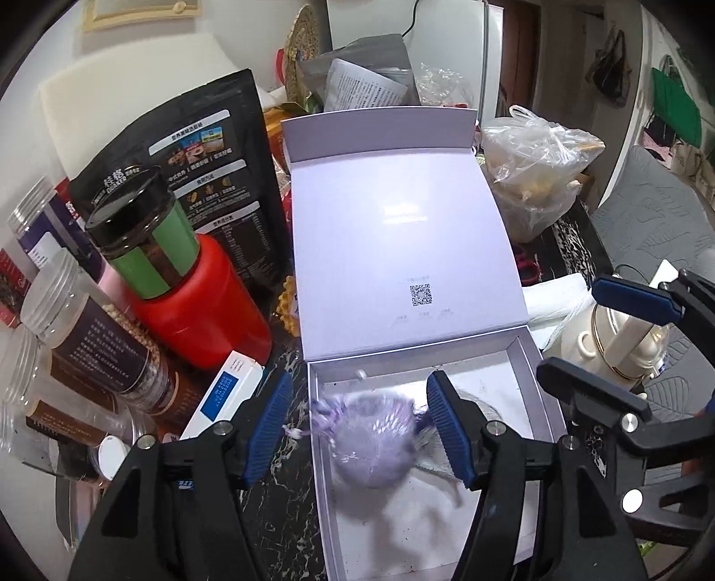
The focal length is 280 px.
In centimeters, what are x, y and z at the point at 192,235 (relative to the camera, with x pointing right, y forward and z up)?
(-12.4, 17.7, 5.0)

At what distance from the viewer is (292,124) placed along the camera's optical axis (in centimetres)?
24.3

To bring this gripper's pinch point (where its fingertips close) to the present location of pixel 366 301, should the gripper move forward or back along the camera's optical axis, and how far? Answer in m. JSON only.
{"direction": "forward", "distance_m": 0.114}

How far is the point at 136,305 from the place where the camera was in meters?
0.167

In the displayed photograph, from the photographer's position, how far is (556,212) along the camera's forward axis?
1.010ft

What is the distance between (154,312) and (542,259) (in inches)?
19.49

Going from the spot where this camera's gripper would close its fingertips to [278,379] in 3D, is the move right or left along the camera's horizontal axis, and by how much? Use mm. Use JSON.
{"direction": "left", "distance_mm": 32}

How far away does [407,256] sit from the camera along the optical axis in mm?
253

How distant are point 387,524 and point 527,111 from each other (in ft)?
1.686

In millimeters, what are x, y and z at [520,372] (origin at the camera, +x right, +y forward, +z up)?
(178, 252, -76)

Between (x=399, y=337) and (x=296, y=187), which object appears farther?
(x=296, y=187)

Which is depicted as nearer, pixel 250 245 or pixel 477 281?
pixel 477 281

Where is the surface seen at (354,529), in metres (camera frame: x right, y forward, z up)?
(-0.002, 0.189, -0.209)

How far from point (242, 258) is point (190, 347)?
12.1cm

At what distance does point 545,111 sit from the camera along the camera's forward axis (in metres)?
1.998

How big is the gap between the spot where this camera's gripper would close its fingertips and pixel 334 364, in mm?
116

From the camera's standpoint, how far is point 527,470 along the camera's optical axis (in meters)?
0.060

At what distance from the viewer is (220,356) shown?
22.9cm

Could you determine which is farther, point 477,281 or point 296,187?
point 296,187

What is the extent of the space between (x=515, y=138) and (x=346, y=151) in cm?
20.9

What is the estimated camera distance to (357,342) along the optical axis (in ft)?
0.780

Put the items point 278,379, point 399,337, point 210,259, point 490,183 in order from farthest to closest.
point 490,183, point 399,337, point 210,259, point 278,379

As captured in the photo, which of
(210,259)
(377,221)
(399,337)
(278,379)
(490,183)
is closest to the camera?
(278,379)

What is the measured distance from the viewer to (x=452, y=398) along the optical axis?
0.094m

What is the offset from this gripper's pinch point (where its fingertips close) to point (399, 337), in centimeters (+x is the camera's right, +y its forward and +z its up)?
(3.8, 10.7, 0.4)

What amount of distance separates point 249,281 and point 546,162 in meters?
0.386

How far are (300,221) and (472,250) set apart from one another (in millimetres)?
174
